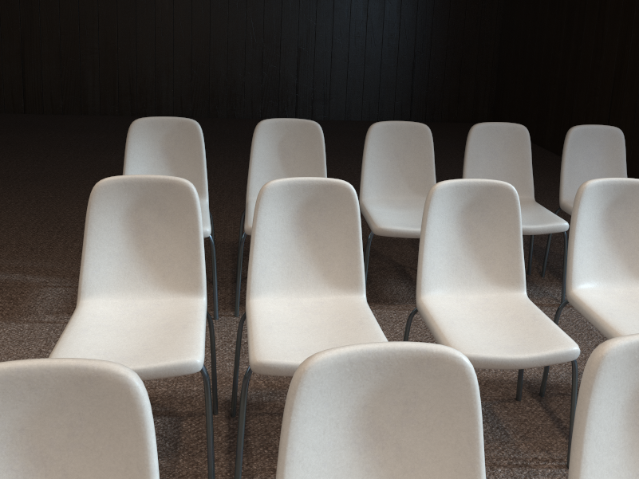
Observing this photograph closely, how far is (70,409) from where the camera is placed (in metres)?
1.31

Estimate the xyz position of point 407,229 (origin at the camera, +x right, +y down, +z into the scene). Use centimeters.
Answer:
(42, -5, 339)

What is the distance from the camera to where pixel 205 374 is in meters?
2.23

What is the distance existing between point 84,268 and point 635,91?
513cm

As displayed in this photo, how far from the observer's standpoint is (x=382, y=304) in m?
3.68

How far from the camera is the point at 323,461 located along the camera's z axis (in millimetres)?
1396

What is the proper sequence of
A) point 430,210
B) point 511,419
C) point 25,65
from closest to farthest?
point 430,210, point 511,419, point 25,65

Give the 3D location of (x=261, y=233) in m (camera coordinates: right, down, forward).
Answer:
(-0.21, -0.02, 2.52)

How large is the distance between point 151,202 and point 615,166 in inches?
108

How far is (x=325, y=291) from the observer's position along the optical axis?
2600mm

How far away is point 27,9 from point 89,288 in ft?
21.7

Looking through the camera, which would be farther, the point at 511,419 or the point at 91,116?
the point at 91,116

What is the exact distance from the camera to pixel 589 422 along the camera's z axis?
4.71ft

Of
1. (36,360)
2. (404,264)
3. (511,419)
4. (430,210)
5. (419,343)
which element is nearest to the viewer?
(36,360)

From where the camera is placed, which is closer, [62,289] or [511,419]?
[511,419]

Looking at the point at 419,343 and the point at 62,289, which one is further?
the point at 62,289

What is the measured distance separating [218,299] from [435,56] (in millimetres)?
6025

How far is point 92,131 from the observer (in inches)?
295

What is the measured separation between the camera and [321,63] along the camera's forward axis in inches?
337

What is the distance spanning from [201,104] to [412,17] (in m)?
2.86

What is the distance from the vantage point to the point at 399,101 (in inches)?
348

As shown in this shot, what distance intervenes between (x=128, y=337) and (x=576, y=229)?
1.68 m

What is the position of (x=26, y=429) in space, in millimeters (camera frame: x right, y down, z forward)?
(-511, 328, 1308)
